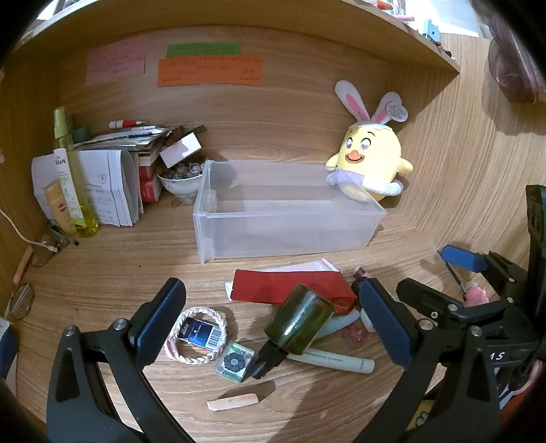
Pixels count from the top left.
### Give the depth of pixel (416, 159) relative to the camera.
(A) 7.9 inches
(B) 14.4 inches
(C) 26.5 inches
B

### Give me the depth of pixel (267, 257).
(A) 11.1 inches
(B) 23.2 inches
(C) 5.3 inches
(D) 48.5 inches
A

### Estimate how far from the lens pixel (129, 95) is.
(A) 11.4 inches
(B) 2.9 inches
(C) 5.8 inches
A

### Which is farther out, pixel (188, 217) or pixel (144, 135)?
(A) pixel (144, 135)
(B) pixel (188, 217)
B

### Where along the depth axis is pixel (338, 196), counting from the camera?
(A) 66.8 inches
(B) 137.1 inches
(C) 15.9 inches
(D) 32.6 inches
C

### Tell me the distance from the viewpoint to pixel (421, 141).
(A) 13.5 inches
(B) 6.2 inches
A

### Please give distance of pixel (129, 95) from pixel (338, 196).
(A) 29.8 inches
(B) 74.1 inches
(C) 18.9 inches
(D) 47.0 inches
C

